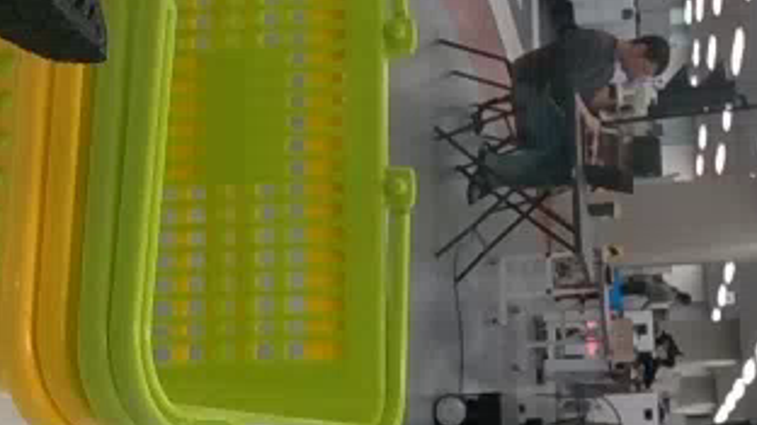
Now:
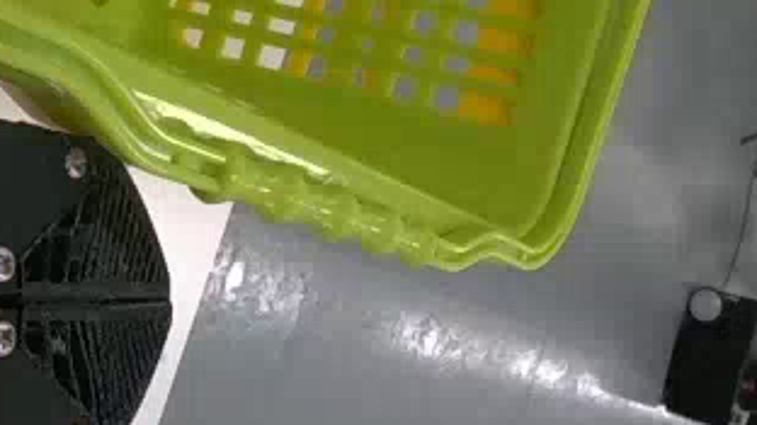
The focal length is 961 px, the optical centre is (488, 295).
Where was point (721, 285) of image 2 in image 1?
[459, 388]
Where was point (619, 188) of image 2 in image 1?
hidden
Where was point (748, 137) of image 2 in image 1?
[441, 250]
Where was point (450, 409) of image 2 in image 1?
out of view
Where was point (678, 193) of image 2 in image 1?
hidden
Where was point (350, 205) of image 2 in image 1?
out of view
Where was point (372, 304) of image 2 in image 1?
out of view
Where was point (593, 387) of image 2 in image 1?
out of view
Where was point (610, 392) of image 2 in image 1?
out of view
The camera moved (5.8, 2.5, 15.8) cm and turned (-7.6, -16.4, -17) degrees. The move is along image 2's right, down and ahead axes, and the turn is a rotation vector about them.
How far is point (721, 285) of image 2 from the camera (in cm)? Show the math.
Match in image 1: (459, 388)
Lens distortion: small
Corrected for the turn = (459, 388) rotated by (7.6, 16.4, 17) degrees = (728, 291)
Disparity in x = 728 − 721 = 7 px, too small to triangulate
Estimated depth ≈ 481.8 cm
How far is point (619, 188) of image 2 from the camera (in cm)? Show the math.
Match in image 1: hidden, so can't triangulate
Estimated depth ≈ 314.7 cm
